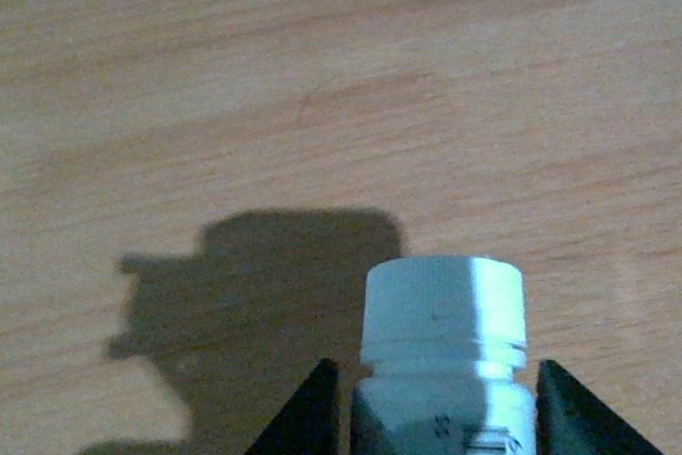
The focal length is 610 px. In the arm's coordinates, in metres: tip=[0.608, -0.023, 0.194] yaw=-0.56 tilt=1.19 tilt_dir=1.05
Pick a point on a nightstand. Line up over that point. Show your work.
Nightstand: pixel (355, 54)
Spot straight below the gripper: (432, 382)
Offset right in the image: about -0.018 m
Offset up in the image: about 0.106 m
Image right, in the arm's axes = (cos(yaw), sin(yaw)) = (cos(-0.56), sin(-0.56)) = (0.847, -0.531)
Image up, in the arm's axes = (-sin(yaw), cos(yaw)) = (0.531, 0.847)
Move = offset right * image right + offset up * image up = -0.018 * (0.847, -0.531) + 0.106 * (0.531, 0.847) = (0.041, 0.099) m
New position = tip + move = (0.608, -0.023) + (0.041, 0.099) = (0.649, 0.076) m
Distance to move = sqrt(0.041^2 + 0.099^2) = 0.107 m
Lined up to begin with (within 0.02 m)? 0.107 >= 0.02, so no
